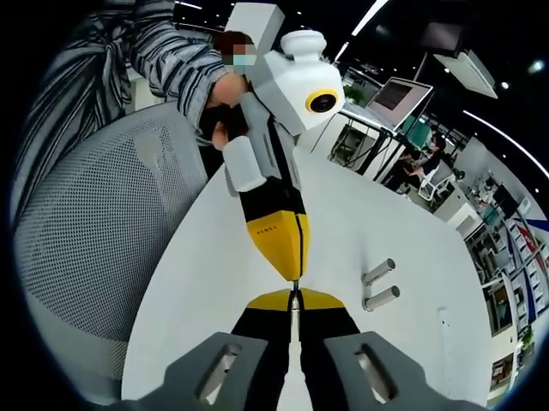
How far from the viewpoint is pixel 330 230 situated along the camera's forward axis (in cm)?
33.5

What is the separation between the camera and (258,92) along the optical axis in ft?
0.343

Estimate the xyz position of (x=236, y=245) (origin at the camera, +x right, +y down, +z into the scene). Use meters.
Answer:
(-0.071, 0.052, 0.251)

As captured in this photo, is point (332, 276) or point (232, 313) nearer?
point (232, 313)

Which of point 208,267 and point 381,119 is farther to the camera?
point 381,119

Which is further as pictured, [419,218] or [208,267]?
[419,218]

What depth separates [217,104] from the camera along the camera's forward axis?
136 millimetres

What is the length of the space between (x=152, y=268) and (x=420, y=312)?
503 millimetres

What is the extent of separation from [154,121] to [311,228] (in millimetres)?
322

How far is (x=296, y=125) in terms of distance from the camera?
0.498 ft

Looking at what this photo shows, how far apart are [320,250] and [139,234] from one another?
284 mm

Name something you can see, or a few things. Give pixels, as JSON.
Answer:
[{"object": "chair", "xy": [94, 231]}]

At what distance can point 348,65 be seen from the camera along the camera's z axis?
125.18 inches

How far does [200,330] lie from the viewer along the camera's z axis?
6.10 inches

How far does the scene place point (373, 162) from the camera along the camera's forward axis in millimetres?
1861

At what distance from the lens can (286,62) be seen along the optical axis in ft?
0.327

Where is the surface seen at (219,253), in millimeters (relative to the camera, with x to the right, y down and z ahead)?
(-91, 61, 233)

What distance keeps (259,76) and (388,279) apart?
0.373 meters
